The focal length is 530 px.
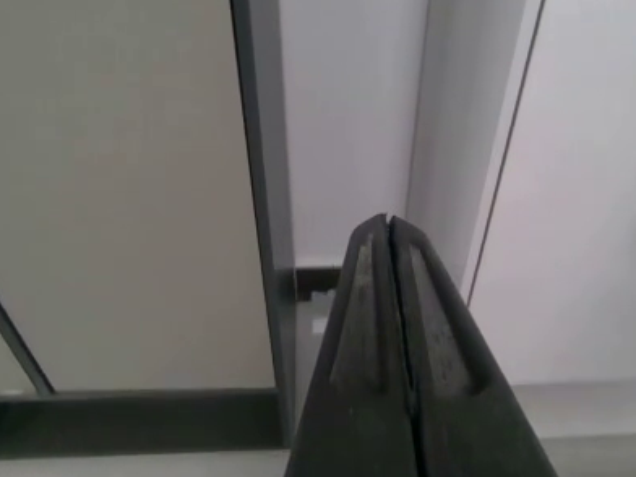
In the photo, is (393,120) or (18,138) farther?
(393,120)

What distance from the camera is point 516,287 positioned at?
1.282ft

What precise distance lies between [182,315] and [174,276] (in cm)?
4.0

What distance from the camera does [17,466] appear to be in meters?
0.534

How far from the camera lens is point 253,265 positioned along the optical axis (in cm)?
37.3

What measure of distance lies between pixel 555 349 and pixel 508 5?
0.291 meters

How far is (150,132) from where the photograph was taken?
1.012 feet

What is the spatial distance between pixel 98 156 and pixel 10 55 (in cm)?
6.6

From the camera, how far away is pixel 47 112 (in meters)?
0.301

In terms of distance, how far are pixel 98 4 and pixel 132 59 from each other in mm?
29

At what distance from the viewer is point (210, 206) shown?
1.119 feet

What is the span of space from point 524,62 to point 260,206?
6.93 inches

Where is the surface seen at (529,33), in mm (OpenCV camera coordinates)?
(110, -106, 270)

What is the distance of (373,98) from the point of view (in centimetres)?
53.3

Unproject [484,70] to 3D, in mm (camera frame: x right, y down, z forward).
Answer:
(103, -103, 324)

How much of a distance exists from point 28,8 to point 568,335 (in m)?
0.432

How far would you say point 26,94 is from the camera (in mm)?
294

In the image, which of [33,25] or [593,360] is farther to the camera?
[593,360]

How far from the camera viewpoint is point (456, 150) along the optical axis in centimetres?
39.1

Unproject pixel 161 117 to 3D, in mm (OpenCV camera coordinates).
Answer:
(-87, -67, 303)

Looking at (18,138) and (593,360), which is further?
(593,360)
